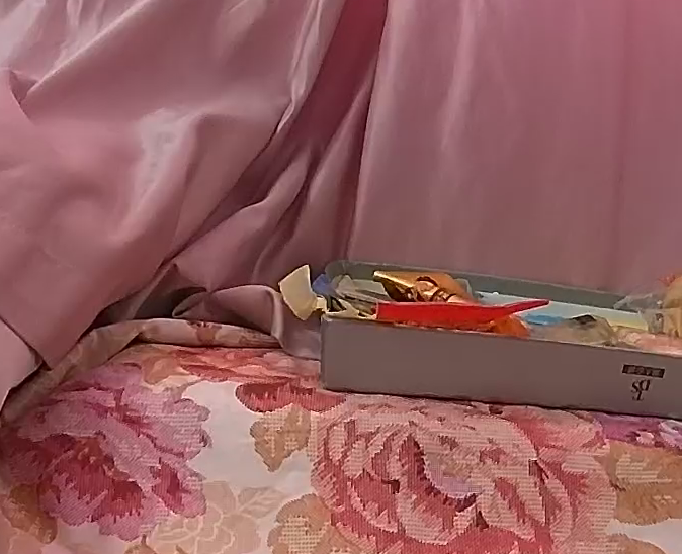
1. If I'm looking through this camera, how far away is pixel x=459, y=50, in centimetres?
Somewhere near 56.3 cm.
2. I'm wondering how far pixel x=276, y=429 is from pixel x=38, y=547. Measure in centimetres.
Straight line: 12.1 cm.
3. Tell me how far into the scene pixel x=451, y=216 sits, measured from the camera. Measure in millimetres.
Depth: 591 mm.
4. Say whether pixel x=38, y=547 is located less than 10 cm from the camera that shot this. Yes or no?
No.
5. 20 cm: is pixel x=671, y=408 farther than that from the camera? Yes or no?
Yes.
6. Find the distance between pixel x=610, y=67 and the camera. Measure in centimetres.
Maybe 57.2 cm.
